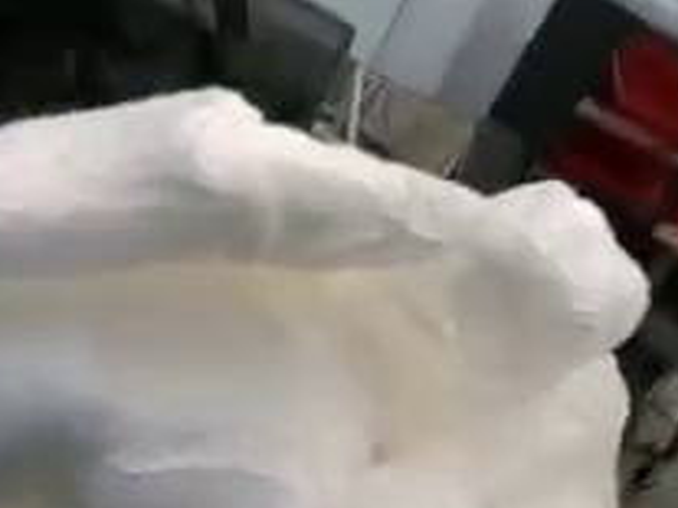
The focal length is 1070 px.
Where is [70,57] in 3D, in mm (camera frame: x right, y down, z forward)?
(-75, -54, 293)

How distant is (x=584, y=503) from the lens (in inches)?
3.54

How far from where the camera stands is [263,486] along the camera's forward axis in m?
0.073

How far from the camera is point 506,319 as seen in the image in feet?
0.299

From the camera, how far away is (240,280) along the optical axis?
81 mm

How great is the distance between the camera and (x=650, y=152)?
14.462ft

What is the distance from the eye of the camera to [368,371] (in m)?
0.084

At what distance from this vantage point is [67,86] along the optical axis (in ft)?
0.971

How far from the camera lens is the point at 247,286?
8.1 cm

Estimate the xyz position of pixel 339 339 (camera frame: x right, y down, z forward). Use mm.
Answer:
(0, 7, 83)

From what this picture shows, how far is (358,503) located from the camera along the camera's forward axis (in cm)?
7.5
